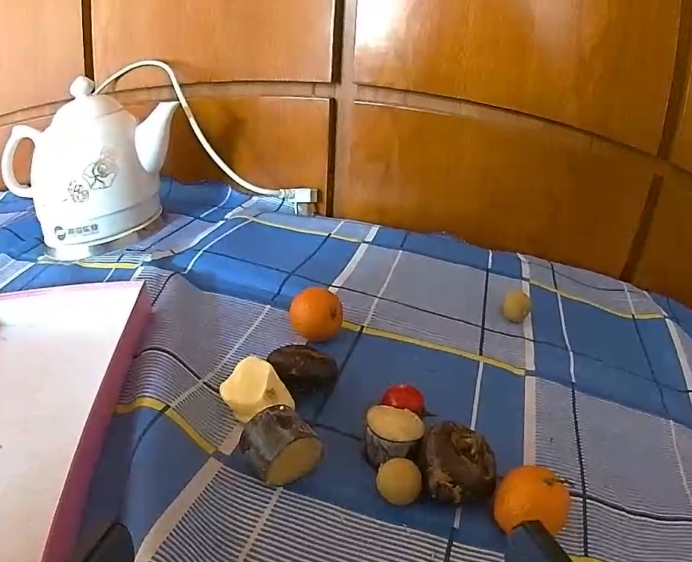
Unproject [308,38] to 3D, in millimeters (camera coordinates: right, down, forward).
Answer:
(-38, -294, 493)

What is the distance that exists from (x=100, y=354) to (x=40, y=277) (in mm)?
187

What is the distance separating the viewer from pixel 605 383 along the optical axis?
324 millimetres

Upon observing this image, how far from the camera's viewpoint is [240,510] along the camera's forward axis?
0.665ft

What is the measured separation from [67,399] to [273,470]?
0.154 m

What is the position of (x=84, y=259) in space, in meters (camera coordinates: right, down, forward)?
(-0.271, -0.035, 0.429)

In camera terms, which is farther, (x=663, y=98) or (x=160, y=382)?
(x=663, y=98)

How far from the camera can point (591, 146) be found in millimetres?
462

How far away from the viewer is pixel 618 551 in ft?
0.623

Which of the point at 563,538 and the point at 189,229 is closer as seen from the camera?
the point at 563,538

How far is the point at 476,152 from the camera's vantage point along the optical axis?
50.7 centimetres

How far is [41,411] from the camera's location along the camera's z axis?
0.782 feet

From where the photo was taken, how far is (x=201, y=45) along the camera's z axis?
0.521 metres

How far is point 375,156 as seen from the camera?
21.32 inches

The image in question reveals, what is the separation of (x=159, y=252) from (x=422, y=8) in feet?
1.267

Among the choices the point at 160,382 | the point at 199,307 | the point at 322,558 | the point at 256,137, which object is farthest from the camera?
the point at 256,137

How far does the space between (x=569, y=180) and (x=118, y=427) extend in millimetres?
510

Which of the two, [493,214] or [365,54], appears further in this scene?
[493,214]

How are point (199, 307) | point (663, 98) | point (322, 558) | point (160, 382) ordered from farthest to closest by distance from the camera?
1. point (663, 98)
2. point (199, 307)
3. point (160, 382)
4. point (322, 558)

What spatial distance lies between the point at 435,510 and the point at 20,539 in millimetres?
220

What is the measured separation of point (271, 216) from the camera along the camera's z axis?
53.7 centimetres

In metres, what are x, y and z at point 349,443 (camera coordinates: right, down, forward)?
(0.003, 0.093, 0.252)

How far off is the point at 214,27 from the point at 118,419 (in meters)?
0.495
